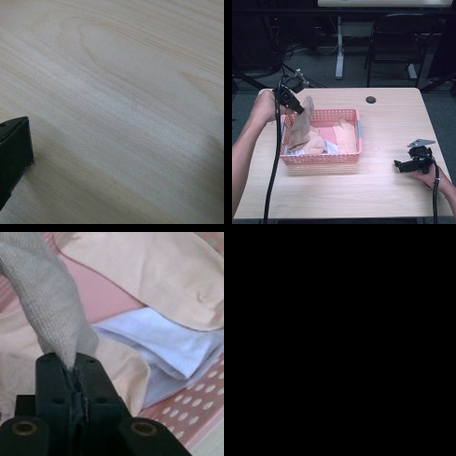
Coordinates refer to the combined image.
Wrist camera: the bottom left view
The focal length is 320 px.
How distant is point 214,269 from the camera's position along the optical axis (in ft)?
1.060

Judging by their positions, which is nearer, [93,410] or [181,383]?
[93,410]

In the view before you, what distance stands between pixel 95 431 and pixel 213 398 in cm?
18.8

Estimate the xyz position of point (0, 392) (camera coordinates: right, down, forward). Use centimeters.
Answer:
(-9.3, 4.1, 25.1)

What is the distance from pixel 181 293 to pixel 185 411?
0.112 metres

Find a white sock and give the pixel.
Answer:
(168,343)

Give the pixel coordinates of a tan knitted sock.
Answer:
[35, 290]

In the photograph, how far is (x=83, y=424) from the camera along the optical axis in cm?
8.4

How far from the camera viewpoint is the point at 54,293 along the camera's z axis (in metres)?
0.106

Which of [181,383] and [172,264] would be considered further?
[172,264]

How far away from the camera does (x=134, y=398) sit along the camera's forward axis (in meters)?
0.279

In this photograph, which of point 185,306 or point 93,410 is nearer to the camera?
point 93,410

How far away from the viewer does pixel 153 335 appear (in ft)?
0.952

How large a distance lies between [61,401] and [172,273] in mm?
260

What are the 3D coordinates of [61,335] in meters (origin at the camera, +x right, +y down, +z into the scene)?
(-0.017, -0.003, 0.107)

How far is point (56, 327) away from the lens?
106 millimetres

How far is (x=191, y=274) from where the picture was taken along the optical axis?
1.060 feet

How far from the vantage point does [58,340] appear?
10.7 cm
